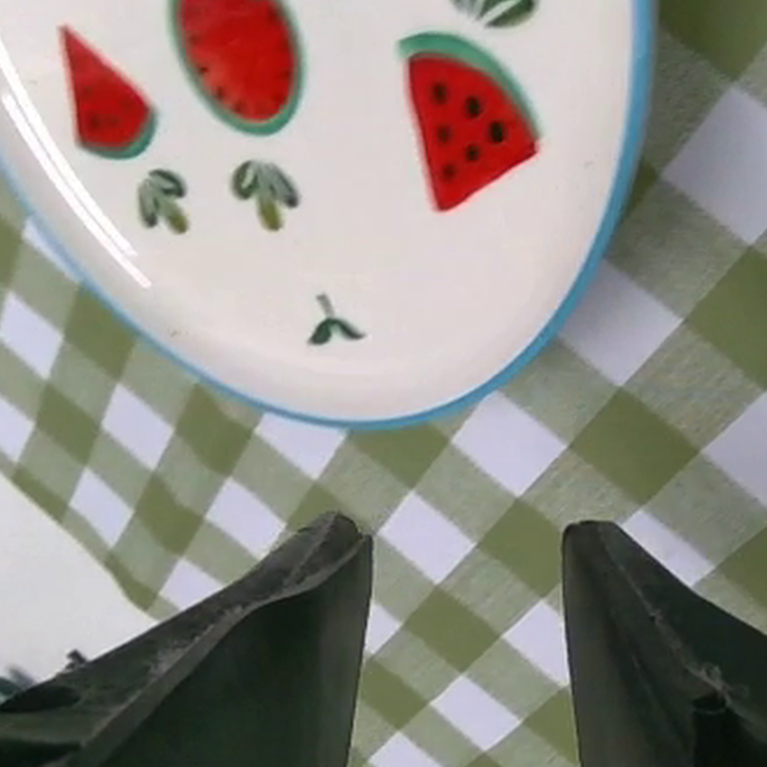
How far should you strafe to line up with the plate @ x=314, y=112?
1) 1.4 inches left 2) 1.4 inches right
1) 1.4 inches left
Along the direction of approach, how far does the plate @ x=314, y=112 lie ahead of the tips?
1) 2.3 inches 2) 4.2 inches
2) 4.2 inches
